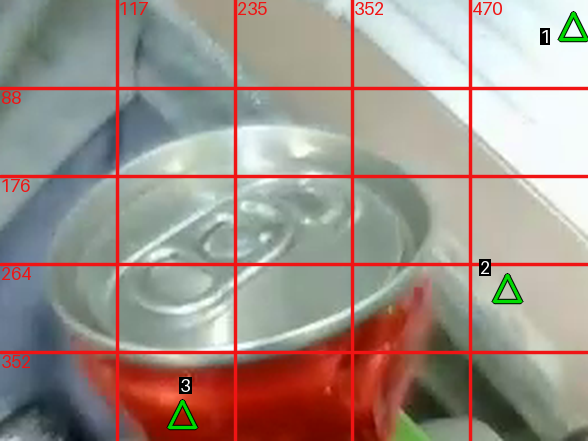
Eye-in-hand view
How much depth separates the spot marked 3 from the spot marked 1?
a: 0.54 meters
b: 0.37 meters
b
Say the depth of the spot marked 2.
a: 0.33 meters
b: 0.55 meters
a
